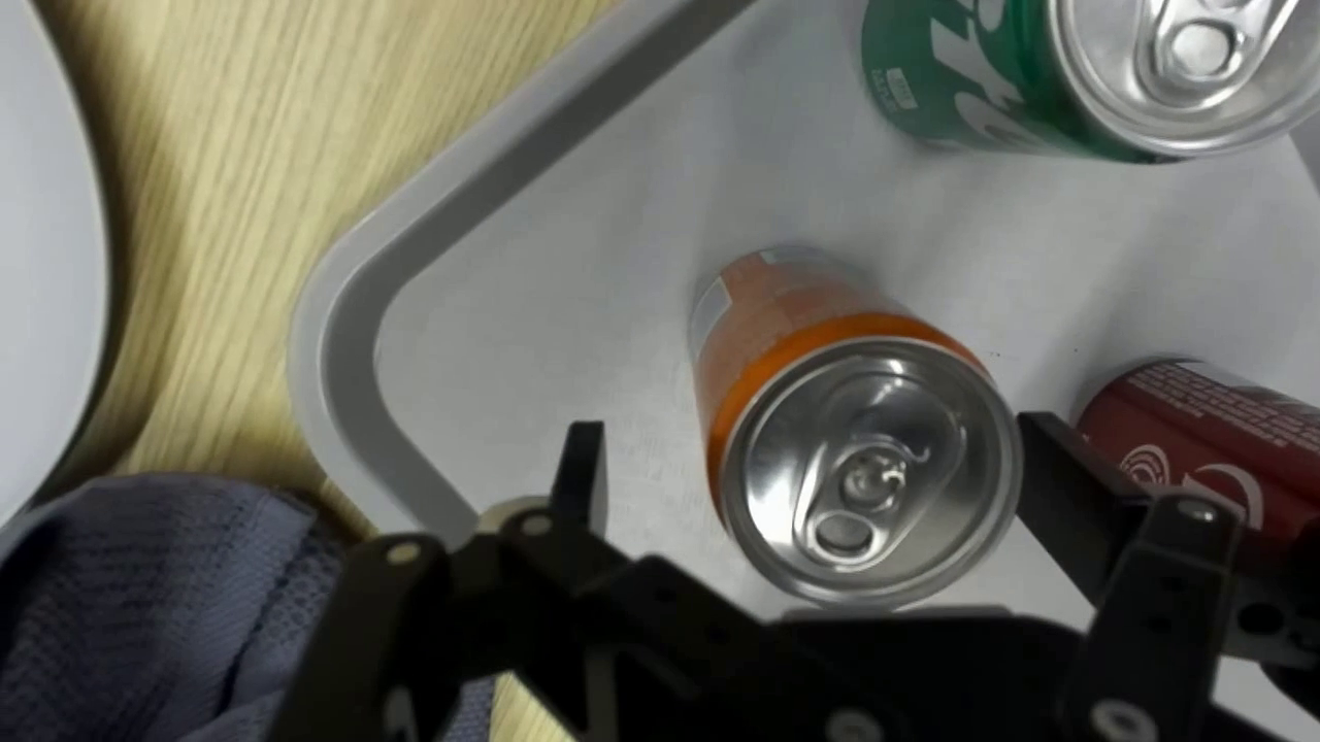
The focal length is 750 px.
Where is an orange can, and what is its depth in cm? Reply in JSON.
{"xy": [859, 431], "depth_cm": 13.6}
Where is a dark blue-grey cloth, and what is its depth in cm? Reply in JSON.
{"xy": [171, 568], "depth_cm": 23.7}
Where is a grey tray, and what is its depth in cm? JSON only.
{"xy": [666, 158], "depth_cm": 21.8}
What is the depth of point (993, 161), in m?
0.219
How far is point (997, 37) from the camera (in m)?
0.126
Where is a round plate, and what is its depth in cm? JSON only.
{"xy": [53, 220], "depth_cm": 21.6}
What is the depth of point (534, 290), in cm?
22.8
